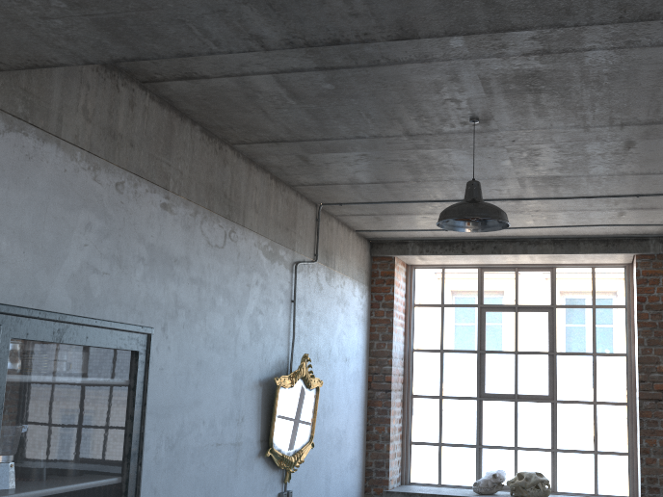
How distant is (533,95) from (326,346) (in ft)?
14.5

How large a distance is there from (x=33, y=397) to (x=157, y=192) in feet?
7.72

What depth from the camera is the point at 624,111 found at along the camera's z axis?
5.59 metres

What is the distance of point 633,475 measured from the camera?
10239 mm

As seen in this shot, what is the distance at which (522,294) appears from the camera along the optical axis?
36.3 feet

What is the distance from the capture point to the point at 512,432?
35.5 ft

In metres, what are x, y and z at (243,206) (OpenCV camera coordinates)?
(-0.72, -0.34, 7.02)

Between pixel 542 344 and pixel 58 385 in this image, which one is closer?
pixel 58 385

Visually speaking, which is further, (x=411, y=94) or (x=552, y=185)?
(x=552, y=185)

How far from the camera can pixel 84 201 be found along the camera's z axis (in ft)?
16.0

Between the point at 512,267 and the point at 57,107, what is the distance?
7608 mm

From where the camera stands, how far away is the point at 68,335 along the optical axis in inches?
147

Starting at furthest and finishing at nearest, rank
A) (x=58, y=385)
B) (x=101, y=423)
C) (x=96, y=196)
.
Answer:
(x=96, y=196) → (x=101, y=423) → (x=58, y=385)

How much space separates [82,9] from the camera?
3313 mm

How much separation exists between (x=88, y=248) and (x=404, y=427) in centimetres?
704

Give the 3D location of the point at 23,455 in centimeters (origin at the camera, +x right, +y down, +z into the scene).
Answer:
(-123, 83, 347)

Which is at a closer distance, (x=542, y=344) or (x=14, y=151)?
(x=14, y=151)

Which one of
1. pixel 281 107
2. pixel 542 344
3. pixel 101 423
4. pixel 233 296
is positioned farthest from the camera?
pixel 542 344

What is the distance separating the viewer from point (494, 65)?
194 inches

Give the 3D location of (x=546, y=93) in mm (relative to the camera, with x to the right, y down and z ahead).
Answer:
(1358, -975, 5334)

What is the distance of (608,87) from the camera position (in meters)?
5.17

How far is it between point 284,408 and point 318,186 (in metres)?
2.08

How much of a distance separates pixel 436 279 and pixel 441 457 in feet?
7.62
